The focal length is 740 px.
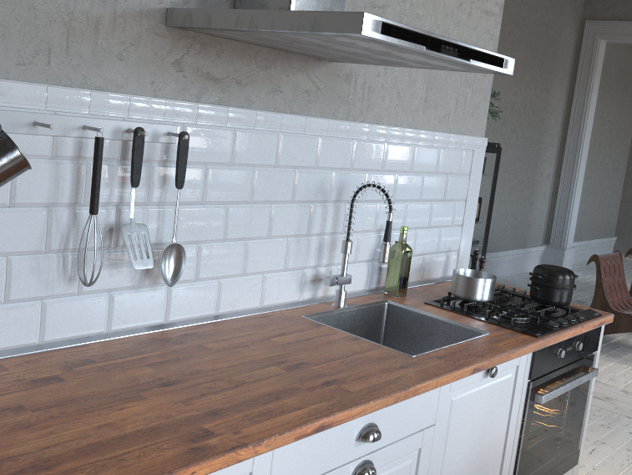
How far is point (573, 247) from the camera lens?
878 cm

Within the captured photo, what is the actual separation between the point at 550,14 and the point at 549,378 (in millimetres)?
6125

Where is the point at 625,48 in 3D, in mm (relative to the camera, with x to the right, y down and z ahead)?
(4135, -2519, 9510)

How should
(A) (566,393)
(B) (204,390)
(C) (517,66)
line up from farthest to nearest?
(C) (517,66) → (A) (566,393) → (B) (204,390)

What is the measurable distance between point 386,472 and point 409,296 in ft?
3.44

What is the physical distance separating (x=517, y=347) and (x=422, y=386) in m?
0.56

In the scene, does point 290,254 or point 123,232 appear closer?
point 123,232

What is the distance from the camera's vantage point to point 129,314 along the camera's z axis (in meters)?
2.15

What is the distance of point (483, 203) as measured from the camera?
20.6ft

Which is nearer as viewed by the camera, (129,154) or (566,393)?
(129,154)

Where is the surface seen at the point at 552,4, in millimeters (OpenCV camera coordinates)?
(2557, -2523, 7772)

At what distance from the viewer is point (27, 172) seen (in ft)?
6.08

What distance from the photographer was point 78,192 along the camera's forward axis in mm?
1962

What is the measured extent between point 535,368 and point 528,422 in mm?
209

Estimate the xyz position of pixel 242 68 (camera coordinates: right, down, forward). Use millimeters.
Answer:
(-227, -524, 2322)

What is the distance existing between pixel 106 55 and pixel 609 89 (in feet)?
28.6

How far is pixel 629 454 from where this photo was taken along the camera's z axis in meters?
3.72

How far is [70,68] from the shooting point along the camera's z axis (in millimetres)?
1921

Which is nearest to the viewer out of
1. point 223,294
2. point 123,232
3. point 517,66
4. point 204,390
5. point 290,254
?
point 204,390

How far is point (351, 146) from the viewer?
107 inches

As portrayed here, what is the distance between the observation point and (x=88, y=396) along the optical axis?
1.69 meters

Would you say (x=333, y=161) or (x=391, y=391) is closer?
(x=391, y=391)

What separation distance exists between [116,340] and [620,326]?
450 cm
